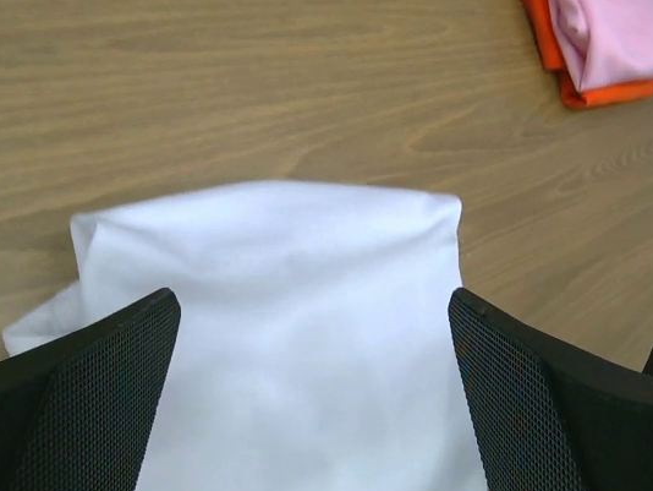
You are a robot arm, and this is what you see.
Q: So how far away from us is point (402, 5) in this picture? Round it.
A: 38cm.
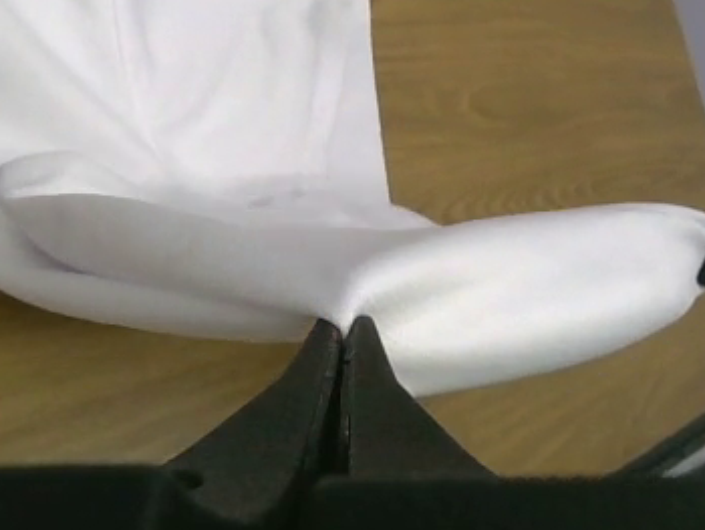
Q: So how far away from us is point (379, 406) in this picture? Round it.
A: 10cm.
